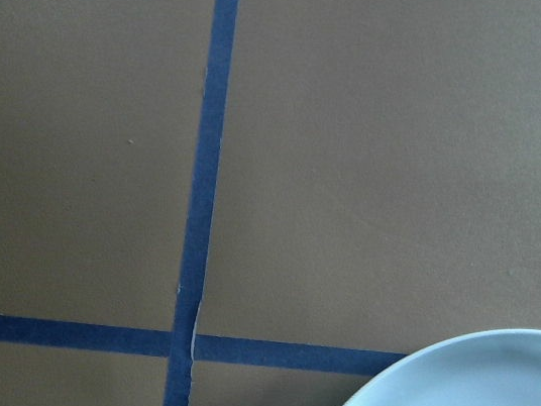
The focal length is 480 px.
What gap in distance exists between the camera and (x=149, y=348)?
0.613 feet

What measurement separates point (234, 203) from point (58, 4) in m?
0.11

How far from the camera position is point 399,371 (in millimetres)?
168

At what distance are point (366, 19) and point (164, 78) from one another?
0.304ft

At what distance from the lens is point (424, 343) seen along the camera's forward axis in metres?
0.19

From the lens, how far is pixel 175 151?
0.658 feet

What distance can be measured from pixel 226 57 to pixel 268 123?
0.113ft

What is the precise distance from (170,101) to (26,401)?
0.430 ft

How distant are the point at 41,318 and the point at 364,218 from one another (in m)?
0.14

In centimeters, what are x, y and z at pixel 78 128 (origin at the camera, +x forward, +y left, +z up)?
(20.0, 7.9, 3.1)

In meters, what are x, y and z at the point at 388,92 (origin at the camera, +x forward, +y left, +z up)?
(0.208, -0.052, 0.048)

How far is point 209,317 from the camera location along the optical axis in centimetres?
19.1

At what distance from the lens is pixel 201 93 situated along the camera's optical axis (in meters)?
0.20

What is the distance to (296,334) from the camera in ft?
0.63

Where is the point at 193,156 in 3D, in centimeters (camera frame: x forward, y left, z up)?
(20.1, 3.2, 2.0)

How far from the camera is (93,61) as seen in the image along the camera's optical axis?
0.20 metres

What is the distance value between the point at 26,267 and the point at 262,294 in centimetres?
9.4

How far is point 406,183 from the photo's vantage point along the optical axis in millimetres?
203
